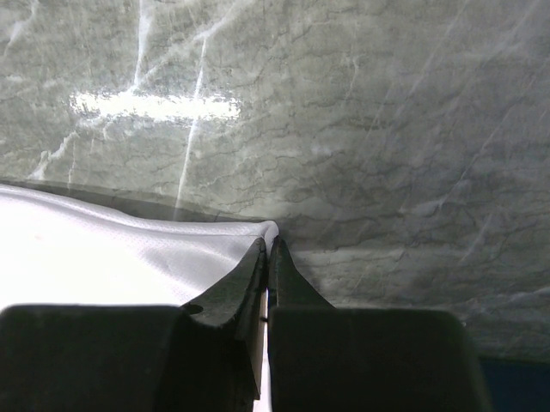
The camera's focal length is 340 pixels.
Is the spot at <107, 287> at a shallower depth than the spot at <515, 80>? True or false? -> False.
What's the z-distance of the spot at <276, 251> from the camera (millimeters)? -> 124 mm.
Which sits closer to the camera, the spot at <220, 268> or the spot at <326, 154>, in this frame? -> The spot at <326, 154>.
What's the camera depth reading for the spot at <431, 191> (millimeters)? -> 128 mm.
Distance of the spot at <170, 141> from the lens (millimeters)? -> 126 mm.
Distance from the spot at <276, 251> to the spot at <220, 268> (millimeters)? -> 47 mm.
